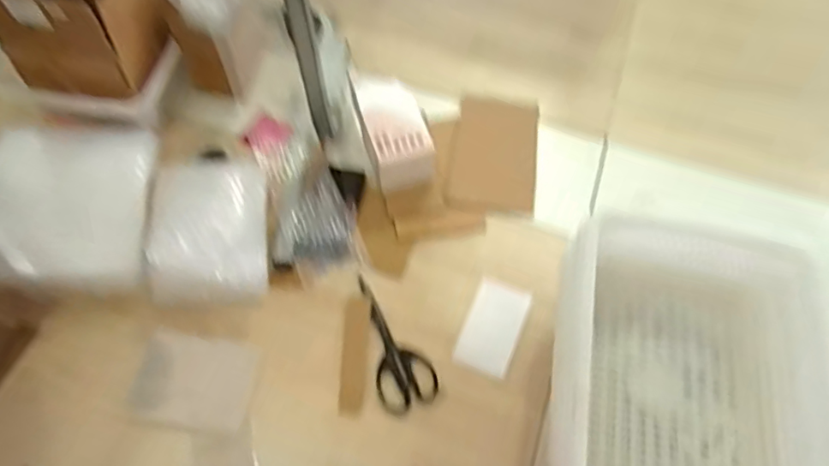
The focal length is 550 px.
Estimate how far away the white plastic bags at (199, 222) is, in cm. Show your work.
Opposite edges: (207, 160), (207, 301)
Real size across the view ≈ 20.4 cm
Size in the image = 301 - 160 = 141 px
Depth = focal length · real size / size in the image = 550 · 20.4 / 141 = 79.6 cm
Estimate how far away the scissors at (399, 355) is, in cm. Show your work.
Opposite edges: (357, 277), (411, 402)
Real size across the view ≈ 18.9 cm
Size in the image = √((411 - 357)² + (402 - 277)²) = 136 px
Depth = focal length · real size / size in the image = 550 · 18.9 / 136 = 76.4 cm
